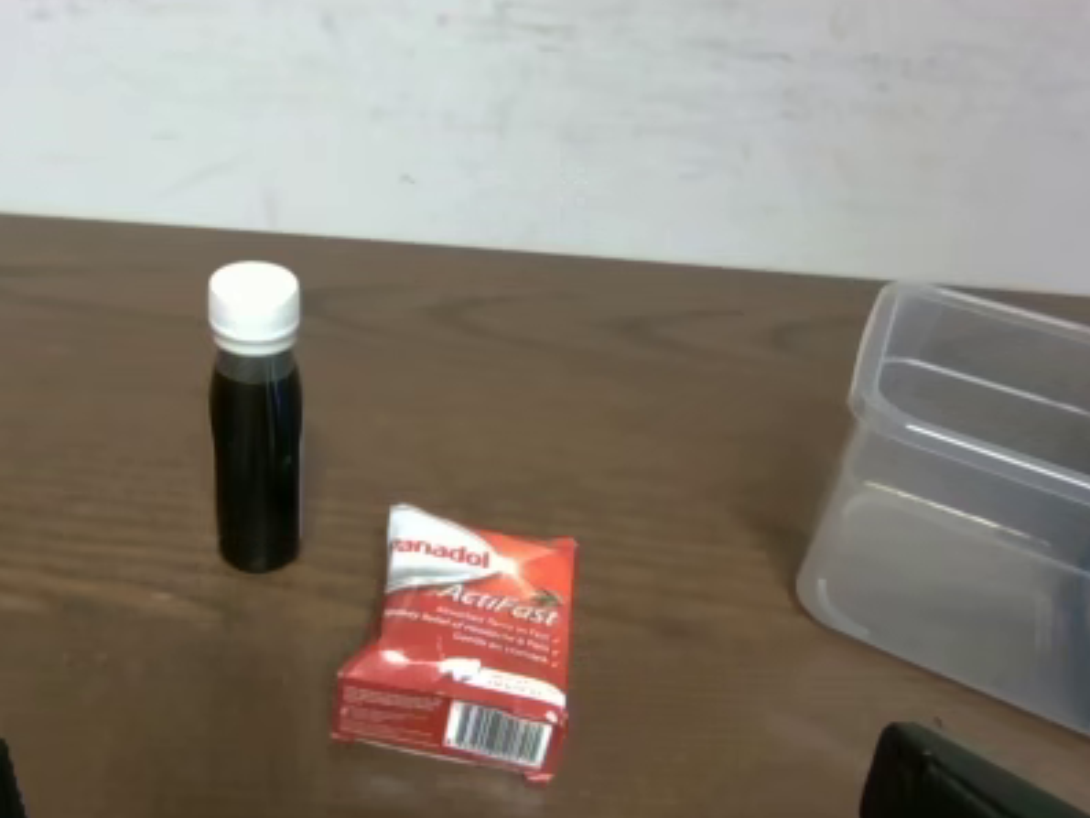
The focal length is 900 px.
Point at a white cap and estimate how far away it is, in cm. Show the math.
Pixel: (253, 289)
Opposite edges: (253, 262), (253, 355)
Apparent span = 355 − 262 = 93 px
True span ≈ 3.1 cm
Distance = focal length × true span ÷ apparent span = 900 × 3.1 ÷ 93 = 30.0 cm
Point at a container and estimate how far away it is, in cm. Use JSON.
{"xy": [1063, 481], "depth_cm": 27.2}
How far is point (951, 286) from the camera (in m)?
0.611
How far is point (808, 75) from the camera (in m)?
0.526
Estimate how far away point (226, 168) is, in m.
0.543
